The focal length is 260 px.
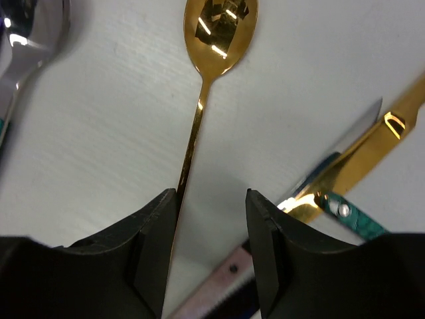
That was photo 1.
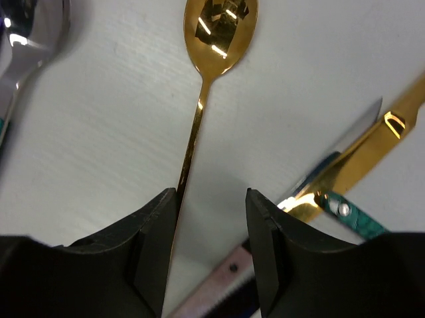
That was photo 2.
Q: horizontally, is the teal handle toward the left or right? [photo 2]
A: right
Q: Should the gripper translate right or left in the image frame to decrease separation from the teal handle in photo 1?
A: right
